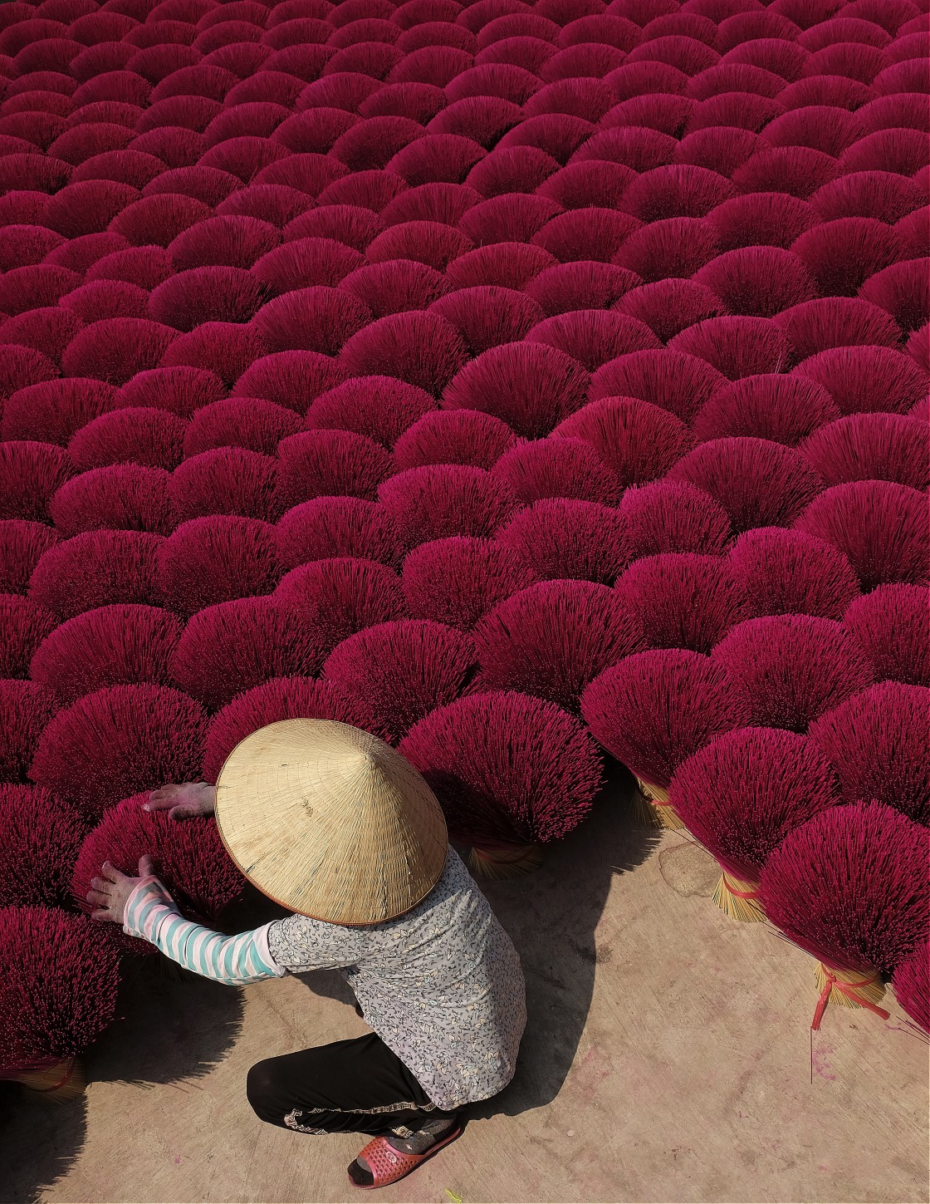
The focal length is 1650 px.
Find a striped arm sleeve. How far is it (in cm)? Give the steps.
Pixel: (198, 939)
Edges: (126, 904), (281, 976)
Size in the image = √((281 - 126)² + (976 - 904)²) = 171 px
Physical size ≈ 29.9 cm
Depth = focal length · physical size / size in the image = 1650 · 29.9 / 171 = 288.5 cm
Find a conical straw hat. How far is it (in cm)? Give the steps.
Pixel: (330, 823)
Edges: (227, 760), (436, 882)
Size in the image = √((436 - 227)² + (882 - 760)²) = 242 px
Physical size ≈ 40.2 cm
Depth = focal length · physical size / size in the image = 1650 · 40.2 / 242 = 274.1 cm
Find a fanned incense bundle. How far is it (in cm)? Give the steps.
Pixel: (851, 896)
Edges: (849, 1007), (853, 804)
Size in the image = √((853 - 849)² + (1007 - 804)²) = 203 px
Physical size ≈ 37.1 cm
Depth = focal length · physical size / size in the image = 1650 · 37.1 / 203 = 301.6 cm
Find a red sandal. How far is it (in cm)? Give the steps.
Pixel: (397, 1160)
Edges: (349, 1176), (461, 1133)
Size in the image = √((461 - 349)² + (1176 - 1133)²) = 120 px
Physical size ≈ 21.7 cm
Depth = focal length · physical size / size in the image = 1650 · 21.7 / 120 = 298.4 cm
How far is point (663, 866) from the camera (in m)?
3.436
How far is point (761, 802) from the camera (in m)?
3.185
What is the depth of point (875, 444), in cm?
398.1
